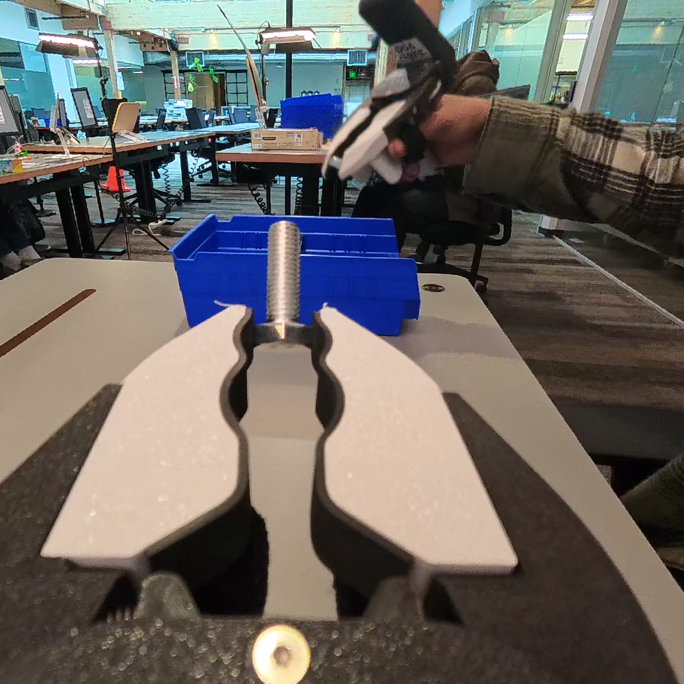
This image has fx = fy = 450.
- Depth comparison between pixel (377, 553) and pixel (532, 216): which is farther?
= pixel (532, 216)
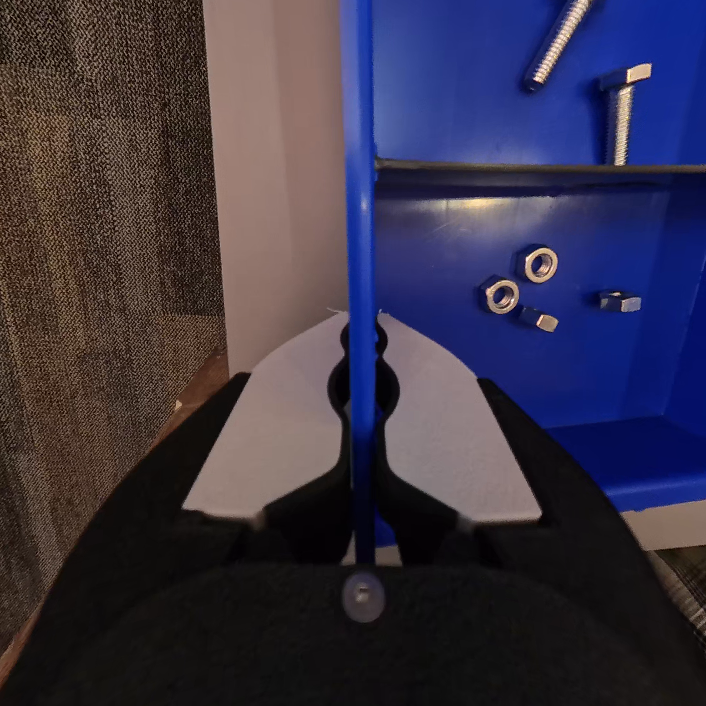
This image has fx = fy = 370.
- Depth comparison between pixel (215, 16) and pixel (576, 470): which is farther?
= pixel (215, 16)
